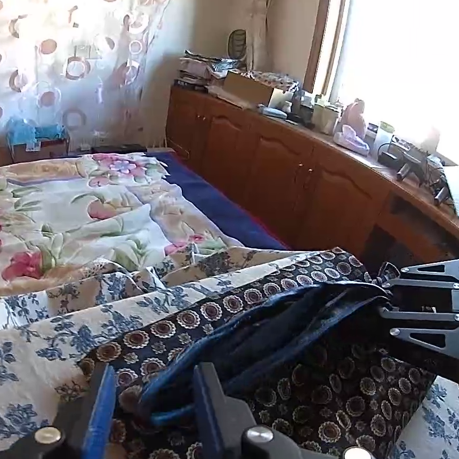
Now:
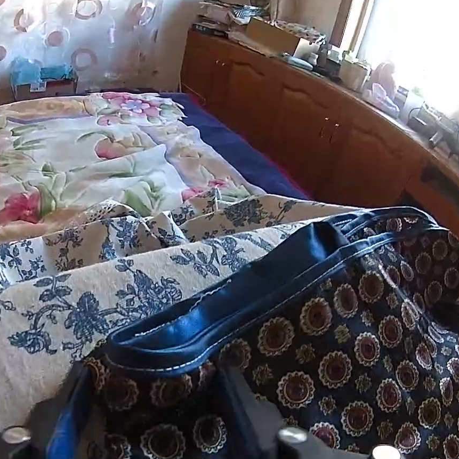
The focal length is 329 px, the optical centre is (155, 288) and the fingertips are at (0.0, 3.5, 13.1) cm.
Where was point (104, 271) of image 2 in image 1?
[94, 312]
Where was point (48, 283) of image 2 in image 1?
[59, 320]
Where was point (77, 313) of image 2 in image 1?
[78, 337]
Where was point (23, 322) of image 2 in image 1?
[45, 343]
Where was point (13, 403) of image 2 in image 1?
[40, 388]
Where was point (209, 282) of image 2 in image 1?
[160, 317]
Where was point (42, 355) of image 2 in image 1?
[57, 361]
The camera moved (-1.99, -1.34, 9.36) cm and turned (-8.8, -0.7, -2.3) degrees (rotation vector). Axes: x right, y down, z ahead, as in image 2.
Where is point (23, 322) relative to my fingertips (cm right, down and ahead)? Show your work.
Match in image 1: (45, 343)
Lens distortion: small
With the camera's turn undone = (45, 343) rotated by (8.8, 0.7, 2.3) degrees = (50, 288)
Disparity in y = 288 - 322 = -34 px
Pixels from centre = 288 - 288 = 0 px
Depth = (focal length * move down - pixels from centre * move ahead) / disparity = (329 * (-1.34) - 0 * 9.36) / (-34) = (-440.86 - 0) / (-34) = -440.86 / (-34) = 13.0 cm
Right of the camera ≈ -5.6 cm
Down from the camera ≈ 1.4 cm
From the fingertips = (right, down, depth) - fingertips = (-5.6, 1.4, 13.0) - (0.0, 3.5, 13.1) = (-5.6, -2.1, -0.1) cm
Would the fingertips close on that exact spot? no
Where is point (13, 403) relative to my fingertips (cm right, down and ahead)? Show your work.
Match in image 1: (40, 388)
Lens distortion: significant, but it mostly cancels in the depth
With the camera's turn undone = (40, 388) rotated by (8.8, 0.7, 2.3) degrees = (45, 330)
Disparity in y = 330 - 403 = -73 px
Pixels from centre = 330 - 288 = 42 px
Depth = (focal length * move down - pixels from centre * move ahead) / disparity = (329 * (-1.34) - 42 * 9.36) / (-73) = (-440.86 - 393.12) / (-73) = -833.98 / (-73) = 11.4 cm
Right of the camera ≈ -5.6 cm
Down from the camera ≈ 4.5 cm
From the fingertips = (right, down, depth) - fingertips = (-5.6, 4.5, 11.4) - (0.0, 3.5, 13.1) = (-5.6, 1.0, -1.7) cm
Would the fingertips close on that exact spot? no
